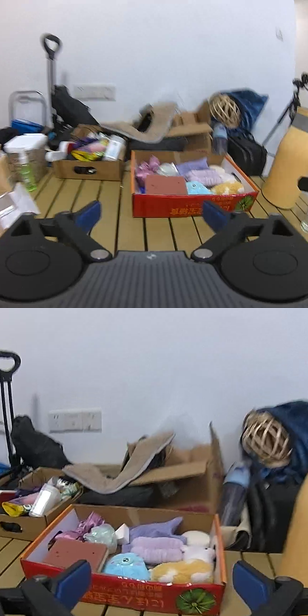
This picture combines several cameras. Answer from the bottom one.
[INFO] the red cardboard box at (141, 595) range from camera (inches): 13.6
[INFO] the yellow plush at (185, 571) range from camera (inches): 14.7
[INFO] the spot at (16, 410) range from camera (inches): 44.4
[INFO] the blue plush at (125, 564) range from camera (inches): 16.4
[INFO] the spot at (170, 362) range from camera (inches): 38.9
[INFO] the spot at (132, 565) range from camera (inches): 16.3
